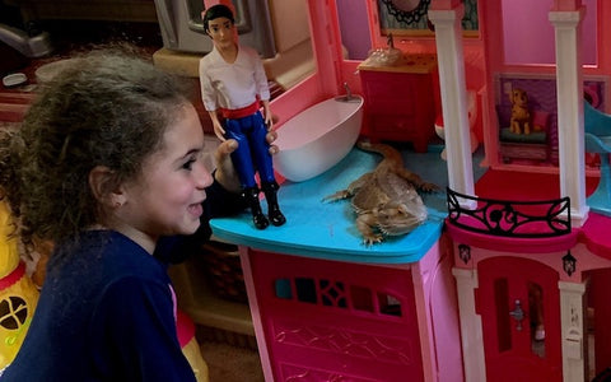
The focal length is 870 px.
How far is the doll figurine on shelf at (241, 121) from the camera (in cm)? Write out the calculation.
Edge pixels: (229, 8), (256, 228)
Real size ≈ 31.2 cm
Apparent size = sqrt((256 - 229)^2 + (228 - 8)^2) = 222 px
Depth = focal length * real size / apparent size = 870 * 31.2 / 222 = 122.3 cm
